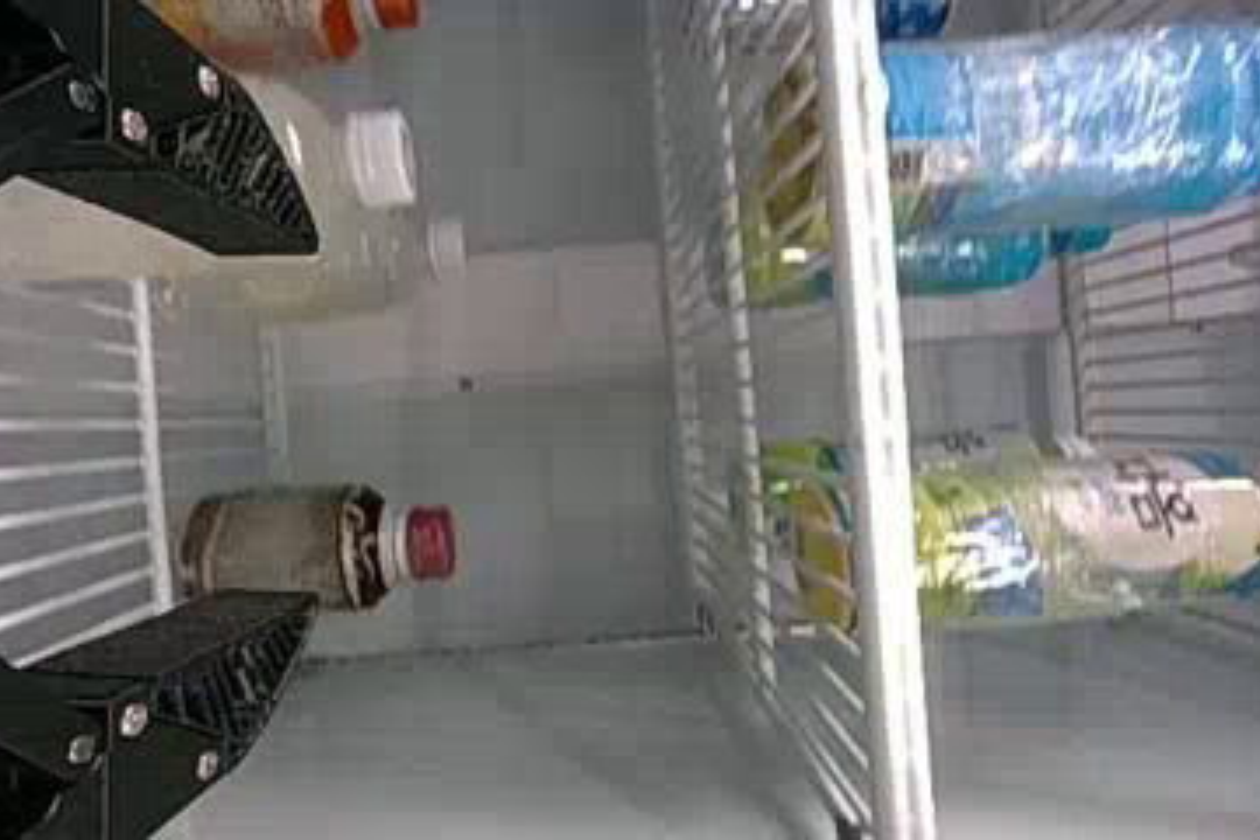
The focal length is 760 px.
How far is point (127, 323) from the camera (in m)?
0.359
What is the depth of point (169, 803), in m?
0.122
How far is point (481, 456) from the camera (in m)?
0.540
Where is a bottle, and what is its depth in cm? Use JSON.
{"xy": [323, 540], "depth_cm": 36.1}
